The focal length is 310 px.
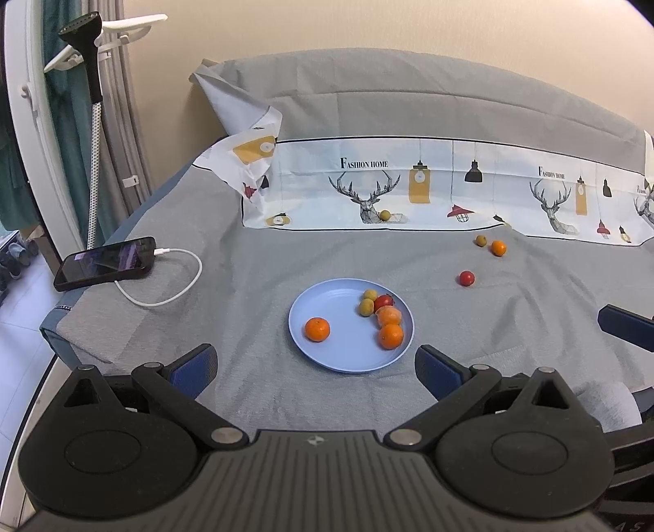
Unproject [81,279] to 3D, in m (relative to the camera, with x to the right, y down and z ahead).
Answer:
(-0.309, 0.007, 0.308)

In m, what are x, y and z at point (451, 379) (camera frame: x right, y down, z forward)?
(0.052, 0.041, 0.106)

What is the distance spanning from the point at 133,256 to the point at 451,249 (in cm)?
61.7

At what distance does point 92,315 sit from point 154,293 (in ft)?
0.287

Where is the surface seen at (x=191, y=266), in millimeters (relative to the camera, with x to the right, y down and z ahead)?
(-180, -10, 402)

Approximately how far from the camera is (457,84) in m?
0.636

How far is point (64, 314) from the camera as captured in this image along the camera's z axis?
0.872 feet

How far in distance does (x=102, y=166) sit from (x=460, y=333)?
1004 millimetres

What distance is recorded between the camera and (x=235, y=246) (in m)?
0.594

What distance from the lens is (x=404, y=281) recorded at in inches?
22.33

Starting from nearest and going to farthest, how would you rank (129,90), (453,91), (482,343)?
(482,343)
(453,91)
(129,90)

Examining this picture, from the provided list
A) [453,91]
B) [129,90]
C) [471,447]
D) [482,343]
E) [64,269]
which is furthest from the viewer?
[129,90]

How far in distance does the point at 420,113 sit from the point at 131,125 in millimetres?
931

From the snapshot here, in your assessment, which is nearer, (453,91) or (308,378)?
(308,378)

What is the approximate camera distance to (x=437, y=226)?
714 millimetres

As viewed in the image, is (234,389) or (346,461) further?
(234,389)

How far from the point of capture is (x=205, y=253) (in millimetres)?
462

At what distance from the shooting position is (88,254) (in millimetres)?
349

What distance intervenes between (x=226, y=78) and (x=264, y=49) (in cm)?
18.5

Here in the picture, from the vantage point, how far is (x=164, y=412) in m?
0.068

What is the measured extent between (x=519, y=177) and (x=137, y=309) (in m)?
0.959

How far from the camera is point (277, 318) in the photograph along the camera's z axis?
0.493 m

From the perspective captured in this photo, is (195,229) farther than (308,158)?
No
